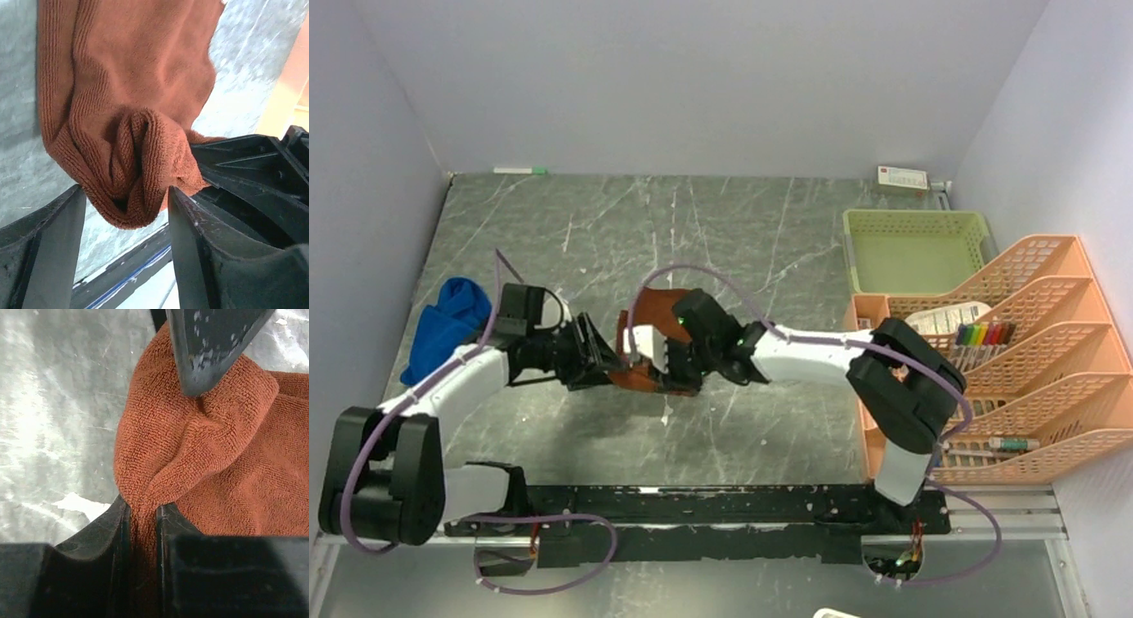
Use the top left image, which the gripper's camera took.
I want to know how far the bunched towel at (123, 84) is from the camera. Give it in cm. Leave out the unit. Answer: 17.4
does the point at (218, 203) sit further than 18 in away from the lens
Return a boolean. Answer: false
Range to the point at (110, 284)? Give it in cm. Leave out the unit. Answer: 34.4
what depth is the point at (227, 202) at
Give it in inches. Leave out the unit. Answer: 7.7
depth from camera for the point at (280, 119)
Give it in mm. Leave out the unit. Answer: 486
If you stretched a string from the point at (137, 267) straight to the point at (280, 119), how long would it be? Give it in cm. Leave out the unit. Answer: 33.8
